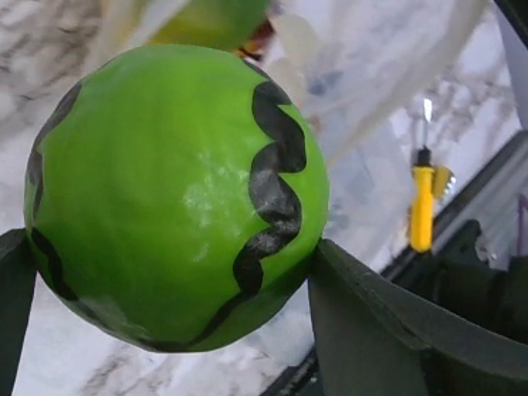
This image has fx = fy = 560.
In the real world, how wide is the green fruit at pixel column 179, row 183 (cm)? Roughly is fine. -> Approximately 7 centimeters.
